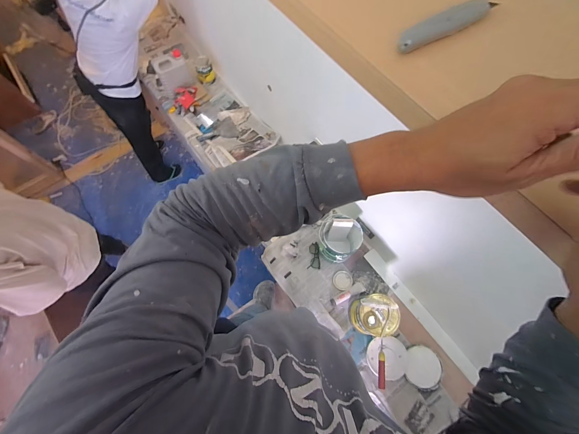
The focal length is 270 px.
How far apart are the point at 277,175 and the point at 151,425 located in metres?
0.201

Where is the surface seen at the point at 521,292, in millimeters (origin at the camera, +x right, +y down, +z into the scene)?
(703, 230, 820)

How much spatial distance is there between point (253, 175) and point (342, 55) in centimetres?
24.8

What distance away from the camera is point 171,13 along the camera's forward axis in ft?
6.444

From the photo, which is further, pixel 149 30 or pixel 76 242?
pixel 149 30

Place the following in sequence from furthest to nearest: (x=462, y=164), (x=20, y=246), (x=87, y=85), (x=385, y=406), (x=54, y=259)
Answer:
(x=87, y=85) > (x=385, y=406) > (x=54, y=259) > (x=20, y=246) > (x=462, y=164)

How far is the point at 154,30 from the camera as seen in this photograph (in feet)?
6.721

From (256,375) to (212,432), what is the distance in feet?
0.242

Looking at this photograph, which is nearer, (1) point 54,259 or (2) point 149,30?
(1) point 54,259

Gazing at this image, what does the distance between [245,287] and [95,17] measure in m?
1.960

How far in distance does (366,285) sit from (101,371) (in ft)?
4.293

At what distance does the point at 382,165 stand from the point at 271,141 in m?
1.437

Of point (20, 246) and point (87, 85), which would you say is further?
point (87, 85)

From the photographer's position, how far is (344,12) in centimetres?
45.5

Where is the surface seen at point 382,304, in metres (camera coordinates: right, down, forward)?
(0.382, 0.357, 1.108)

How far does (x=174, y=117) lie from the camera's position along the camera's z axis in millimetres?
1704

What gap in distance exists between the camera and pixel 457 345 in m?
1.222

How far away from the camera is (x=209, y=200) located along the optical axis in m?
0.269

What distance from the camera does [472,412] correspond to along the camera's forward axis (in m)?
0.352

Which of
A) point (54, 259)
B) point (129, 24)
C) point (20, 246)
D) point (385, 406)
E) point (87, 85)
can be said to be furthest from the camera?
point (87, 85)

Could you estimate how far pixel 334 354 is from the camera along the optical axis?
1.363ft

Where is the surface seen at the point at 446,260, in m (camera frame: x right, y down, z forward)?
(0.612, 0.170, 1.055)

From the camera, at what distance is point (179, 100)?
1665mm
